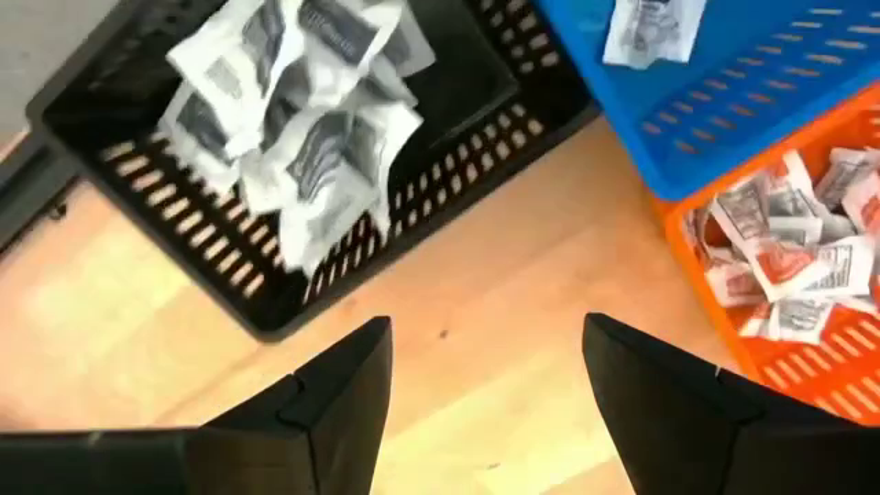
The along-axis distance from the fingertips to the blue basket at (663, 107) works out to 97 millimetres.
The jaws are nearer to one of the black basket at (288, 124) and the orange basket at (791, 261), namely the black basket.
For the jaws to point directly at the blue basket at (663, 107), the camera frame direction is up.
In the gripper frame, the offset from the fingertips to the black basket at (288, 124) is 64 millimetres to the left, 44 millimetres up and 63 millimetres forward.
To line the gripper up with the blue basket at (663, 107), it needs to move 81 millimetres to the right.
